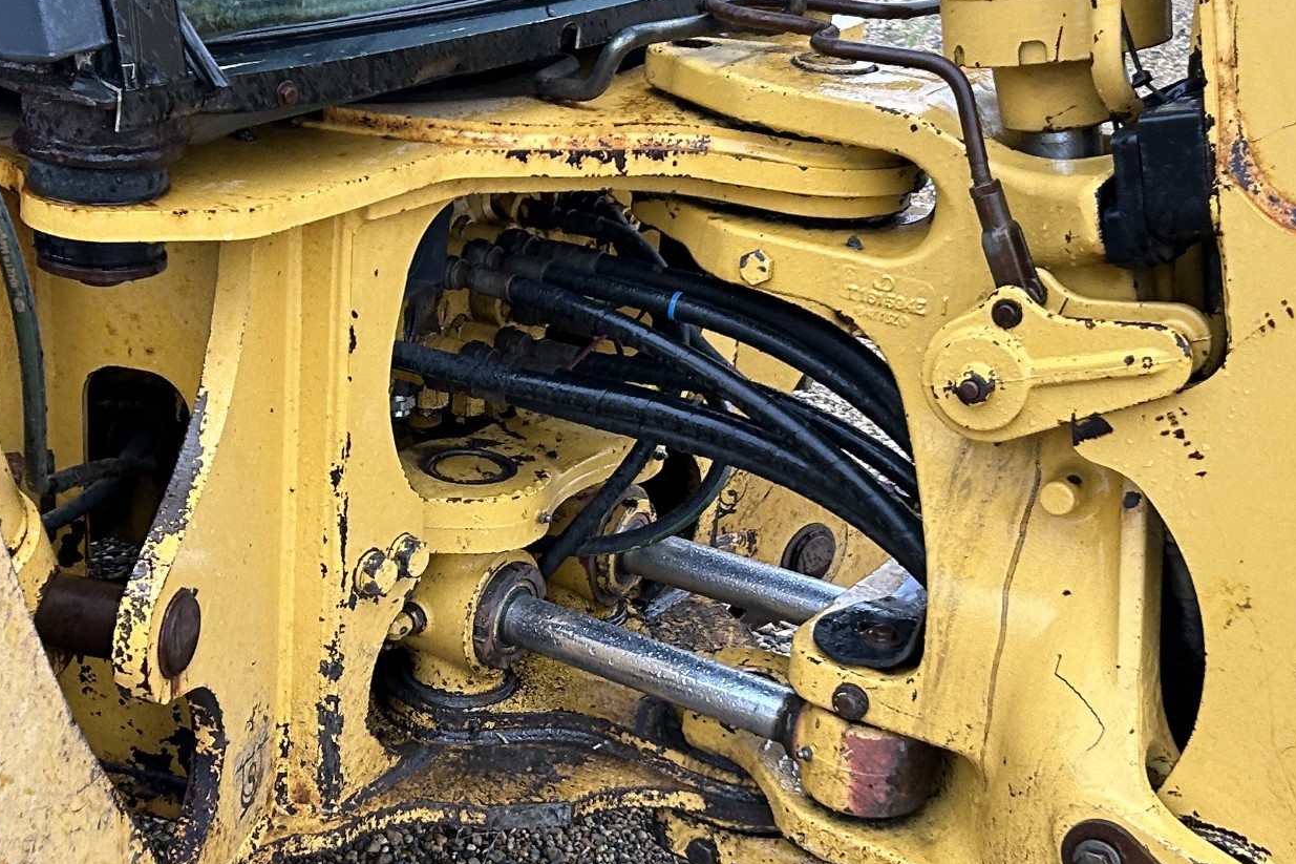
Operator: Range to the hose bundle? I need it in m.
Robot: 2.00
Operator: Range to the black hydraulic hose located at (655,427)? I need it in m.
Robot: 1.90
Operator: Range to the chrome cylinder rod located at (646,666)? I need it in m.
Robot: 1.98
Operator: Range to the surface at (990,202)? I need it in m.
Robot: 1.63
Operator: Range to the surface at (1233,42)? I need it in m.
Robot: 1.51
